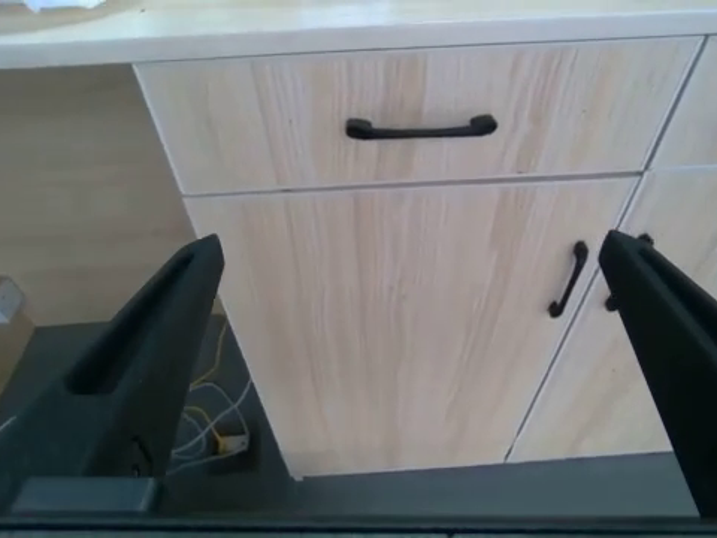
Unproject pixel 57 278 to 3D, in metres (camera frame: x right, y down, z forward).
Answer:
(-0.775, 0.025, 1.284)

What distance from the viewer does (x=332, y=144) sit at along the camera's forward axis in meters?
0.38

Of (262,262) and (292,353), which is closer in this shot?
(262,262)

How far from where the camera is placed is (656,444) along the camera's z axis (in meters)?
1.10

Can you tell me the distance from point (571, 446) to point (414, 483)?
363mm

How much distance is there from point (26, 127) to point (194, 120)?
819mm

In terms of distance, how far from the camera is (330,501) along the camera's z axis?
1.11 m

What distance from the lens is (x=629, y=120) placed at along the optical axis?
387 millimetres

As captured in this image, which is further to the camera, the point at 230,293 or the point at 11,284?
the point at 11,284

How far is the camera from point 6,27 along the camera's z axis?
0.33 m

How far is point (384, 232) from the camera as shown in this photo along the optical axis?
0.47 m

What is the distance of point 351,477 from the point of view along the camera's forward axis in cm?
113.7

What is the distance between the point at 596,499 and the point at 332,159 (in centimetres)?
107.5

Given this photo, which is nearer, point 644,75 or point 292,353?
point 644,75

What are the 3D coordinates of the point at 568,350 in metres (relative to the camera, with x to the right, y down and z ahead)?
(0.311, 0.121, 0.709)

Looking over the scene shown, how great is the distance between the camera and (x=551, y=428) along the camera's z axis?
0.96 meters

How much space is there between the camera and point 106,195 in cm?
109.4

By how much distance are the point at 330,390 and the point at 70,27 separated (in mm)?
555

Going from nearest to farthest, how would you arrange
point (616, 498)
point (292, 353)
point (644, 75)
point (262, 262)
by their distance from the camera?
point (644, 75), point (262, 262), point (292, 353), point (616, 498)

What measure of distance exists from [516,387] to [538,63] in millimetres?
582

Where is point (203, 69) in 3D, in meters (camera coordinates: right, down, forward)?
(-0.102, -0.132, 0.326)

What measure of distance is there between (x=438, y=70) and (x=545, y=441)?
36.33 inches

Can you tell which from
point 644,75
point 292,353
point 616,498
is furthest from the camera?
point 616,498
